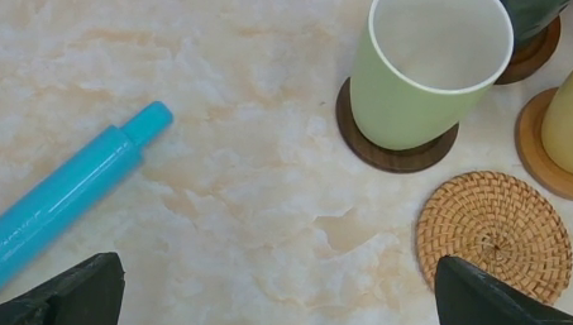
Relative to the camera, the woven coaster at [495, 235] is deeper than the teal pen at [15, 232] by 2.0 inches.
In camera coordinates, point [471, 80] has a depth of 13.1 inches.
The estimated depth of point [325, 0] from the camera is 17.3 inches.
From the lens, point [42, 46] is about 16.0 inches away.
